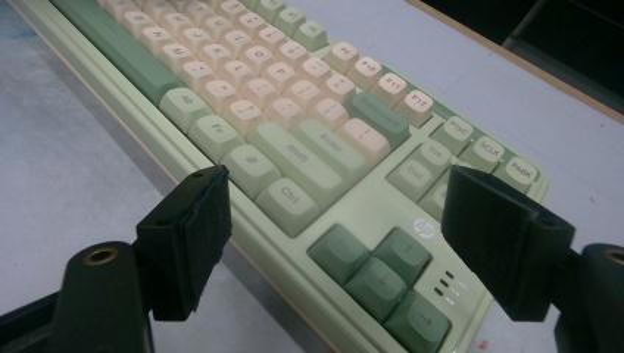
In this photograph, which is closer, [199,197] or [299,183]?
[199,197]

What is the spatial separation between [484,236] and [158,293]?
79 millimetres

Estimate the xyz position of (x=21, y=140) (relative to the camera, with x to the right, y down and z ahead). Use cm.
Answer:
(-13.6, -1.7, 14.9)

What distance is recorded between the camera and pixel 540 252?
0.067 metres

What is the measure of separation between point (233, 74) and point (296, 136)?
0.051 metres

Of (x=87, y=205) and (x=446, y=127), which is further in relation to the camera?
(x=446, y=127)

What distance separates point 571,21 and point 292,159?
1.616 metres

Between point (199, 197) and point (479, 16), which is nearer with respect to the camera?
point (199, 197)

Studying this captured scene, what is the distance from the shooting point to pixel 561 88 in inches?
14.36

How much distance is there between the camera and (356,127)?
16.5 cm

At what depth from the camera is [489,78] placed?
0.320 metres

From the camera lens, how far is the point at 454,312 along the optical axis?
0.122 metres

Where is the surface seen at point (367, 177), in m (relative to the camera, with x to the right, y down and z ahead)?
(0.027, 0.000, 0.154)

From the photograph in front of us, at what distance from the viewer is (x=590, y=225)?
0.215 metres

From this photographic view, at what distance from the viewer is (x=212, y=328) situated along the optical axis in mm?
120

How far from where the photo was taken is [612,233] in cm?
21.6

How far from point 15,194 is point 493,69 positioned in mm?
395

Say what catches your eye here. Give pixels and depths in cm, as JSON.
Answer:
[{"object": "Ctrl key", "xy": [289, 200], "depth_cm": 13.0}, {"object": "arrow keys", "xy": [383, 277], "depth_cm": 11.7}]
